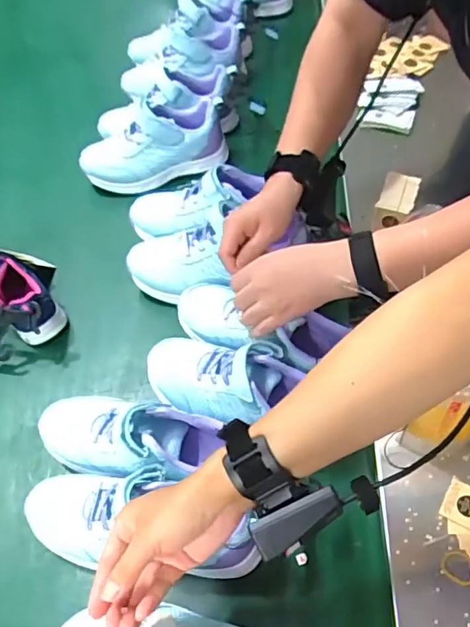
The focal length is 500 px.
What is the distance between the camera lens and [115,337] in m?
0.681

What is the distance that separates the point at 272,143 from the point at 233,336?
46.3cm

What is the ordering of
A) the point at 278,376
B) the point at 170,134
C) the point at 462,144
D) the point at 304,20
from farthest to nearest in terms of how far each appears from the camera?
the point at 304,20 > the point at 462,144 > the point at 170,134 > the point at 278,376

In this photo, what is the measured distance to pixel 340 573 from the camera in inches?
17.49

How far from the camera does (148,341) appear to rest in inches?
26.24

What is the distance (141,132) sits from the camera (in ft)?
2.795

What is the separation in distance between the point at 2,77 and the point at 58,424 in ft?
3.142

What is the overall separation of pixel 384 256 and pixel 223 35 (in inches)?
27.07

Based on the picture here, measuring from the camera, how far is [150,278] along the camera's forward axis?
0.691 m

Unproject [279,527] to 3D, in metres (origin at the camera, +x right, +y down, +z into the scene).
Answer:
(0.031, 0.153, 0.327)

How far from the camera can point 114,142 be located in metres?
0.862

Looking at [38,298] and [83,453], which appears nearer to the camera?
[83,453]

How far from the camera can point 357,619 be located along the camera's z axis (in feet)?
1.340

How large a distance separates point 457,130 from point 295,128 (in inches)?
15.99

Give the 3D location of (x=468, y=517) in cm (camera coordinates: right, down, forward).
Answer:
(23.2, 20.2, 43.9)

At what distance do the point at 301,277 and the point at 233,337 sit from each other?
0.434 ft

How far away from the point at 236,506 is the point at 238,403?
182 mm

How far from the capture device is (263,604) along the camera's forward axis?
434 millimetres

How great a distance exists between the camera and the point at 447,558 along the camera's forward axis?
0.421 m

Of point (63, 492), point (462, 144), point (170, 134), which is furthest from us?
point (462, 144)

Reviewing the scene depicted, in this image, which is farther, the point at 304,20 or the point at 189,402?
the point at 304,20

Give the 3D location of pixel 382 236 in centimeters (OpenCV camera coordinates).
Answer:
(14.0, -6.4, 48.7)

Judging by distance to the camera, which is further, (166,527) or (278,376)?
(278,376)
